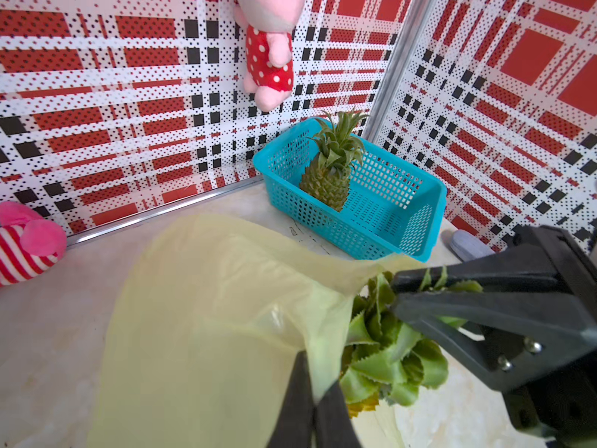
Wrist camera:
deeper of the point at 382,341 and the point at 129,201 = point at 129,201
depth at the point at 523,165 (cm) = 51.5
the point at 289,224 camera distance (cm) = 52.8
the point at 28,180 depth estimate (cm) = 37.1
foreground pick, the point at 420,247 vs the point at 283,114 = point at 420,247
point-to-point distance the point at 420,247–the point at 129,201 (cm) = 53.8
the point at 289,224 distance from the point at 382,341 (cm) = 39.6
